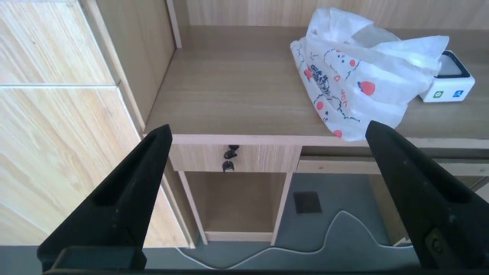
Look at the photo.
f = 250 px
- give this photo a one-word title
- desk
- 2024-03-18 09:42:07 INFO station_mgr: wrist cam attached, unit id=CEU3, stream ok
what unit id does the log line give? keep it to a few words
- unit id CEU3
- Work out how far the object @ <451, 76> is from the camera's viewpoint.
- 20.1 in
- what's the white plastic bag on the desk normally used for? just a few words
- carrying or holding things
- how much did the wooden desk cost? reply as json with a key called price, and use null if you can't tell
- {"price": null}
